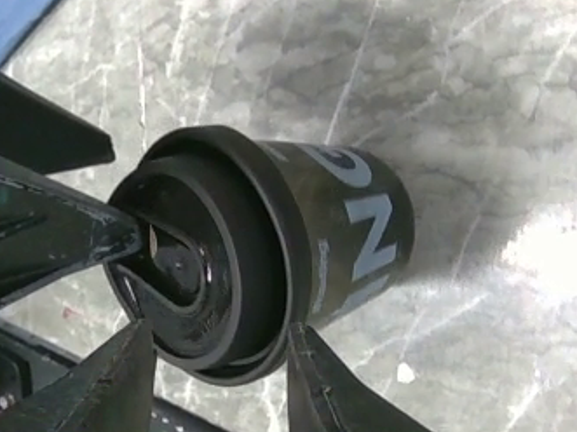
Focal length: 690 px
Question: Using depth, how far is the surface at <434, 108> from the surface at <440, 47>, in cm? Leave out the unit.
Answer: 2.3

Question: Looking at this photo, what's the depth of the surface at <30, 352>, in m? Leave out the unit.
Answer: 0.507

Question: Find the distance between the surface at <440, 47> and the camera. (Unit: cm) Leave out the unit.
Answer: 26.9

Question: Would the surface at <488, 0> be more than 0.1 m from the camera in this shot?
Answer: yes

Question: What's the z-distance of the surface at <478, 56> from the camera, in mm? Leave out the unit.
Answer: 261

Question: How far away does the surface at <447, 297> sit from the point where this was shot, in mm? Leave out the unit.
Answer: 285

